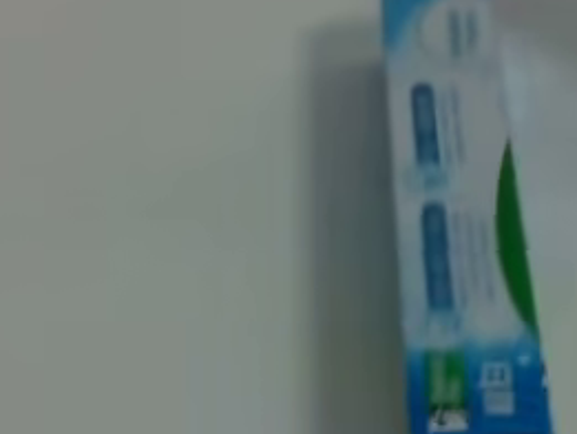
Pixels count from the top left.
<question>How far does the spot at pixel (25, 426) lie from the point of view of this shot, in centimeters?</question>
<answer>around 49.8 centimeters</answer>
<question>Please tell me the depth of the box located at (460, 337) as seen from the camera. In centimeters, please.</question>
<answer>around 41.6 centimeters</answer>
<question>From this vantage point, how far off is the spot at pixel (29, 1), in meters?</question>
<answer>around 0.685 meters</answer>
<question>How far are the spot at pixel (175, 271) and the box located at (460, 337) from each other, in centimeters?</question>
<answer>around 16.4 centimeters</answer>
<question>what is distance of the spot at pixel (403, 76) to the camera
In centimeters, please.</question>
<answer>around 50.2 centimeters</answer>
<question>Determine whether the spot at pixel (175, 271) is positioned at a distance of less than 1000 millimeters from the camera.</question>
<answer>yes</answer>
